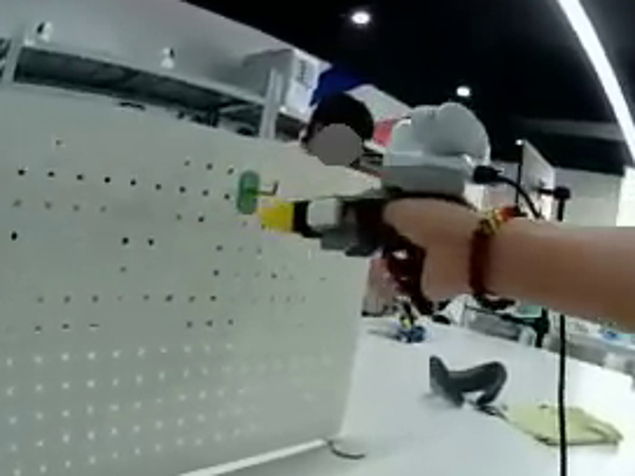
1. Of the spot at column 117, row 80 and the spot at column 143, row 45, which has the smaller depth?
That would be the spot at column 117, row 80.
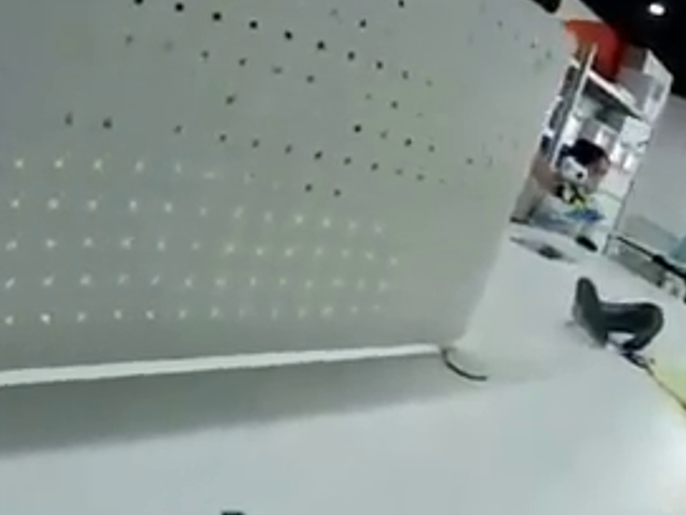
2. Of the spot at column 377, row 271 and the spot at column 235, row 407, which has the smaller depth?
That would be the spot at column 235, row 407.
